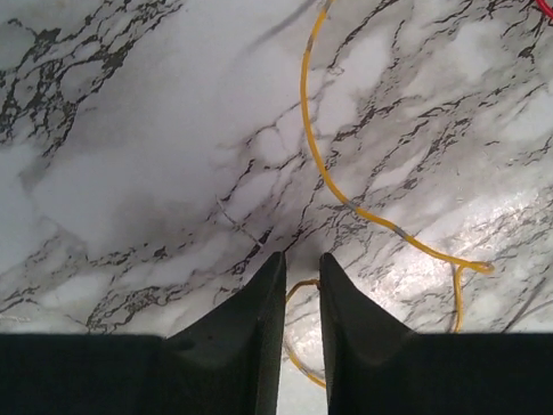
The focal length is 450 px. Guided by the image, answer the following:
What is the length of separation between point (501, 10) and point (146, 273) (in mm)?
139

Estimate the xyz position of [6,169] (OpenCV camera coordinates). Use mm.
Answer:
(-82, -12, 140)

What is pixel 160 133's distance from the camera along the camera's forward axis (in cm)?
13.8

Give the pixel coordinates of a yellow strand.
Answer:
(303, 100)

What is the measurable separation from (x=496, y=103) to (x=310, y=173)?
6.4 cm

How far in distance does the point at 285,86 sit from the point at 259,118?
12 millimetres

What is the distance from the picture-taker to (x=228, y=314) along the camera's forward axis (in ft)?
0.306

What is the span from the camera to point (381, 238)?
151mm

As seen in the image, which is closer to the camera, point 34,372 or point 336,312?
point 34,372

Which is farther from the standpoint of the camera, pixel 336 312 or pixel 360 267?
pixel 360 267

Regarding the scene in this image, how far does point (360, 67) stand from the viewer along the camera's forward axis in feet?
0.438

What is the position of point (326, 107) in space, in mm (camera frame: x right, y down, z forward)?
(16, -31, 137)

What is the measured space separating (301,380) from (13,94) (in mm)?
134

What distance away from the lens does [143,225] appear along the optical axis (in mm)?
146

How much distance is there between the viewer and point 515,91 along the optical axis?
13.7cm

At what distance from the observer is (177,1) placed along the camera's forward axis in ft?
0.416

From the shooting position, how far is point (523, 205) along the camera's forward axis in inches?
5.86

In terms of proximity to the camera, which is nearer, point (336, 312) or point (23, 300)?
point (336, 312)
